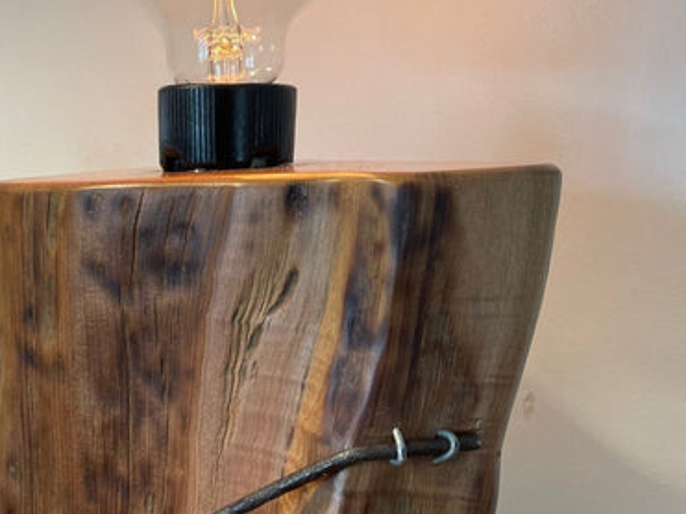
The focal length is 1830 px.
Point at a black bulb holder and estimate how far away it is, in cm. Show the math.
Position in the image: (226, 126)
Endpoints: (159, 130), (294, 121)
Apparent size = sqrt((294 - 159)^2 + (130 - 121)^2) = 135 px
Real size: about 4.6 cm
Distance = focal length * real size / apparent size = 1830 * 4.6 / 135 = 62.4 cm
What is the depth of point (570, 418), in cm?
76.3
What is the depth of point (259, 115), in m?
0.627
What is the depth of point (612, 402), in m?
0.752
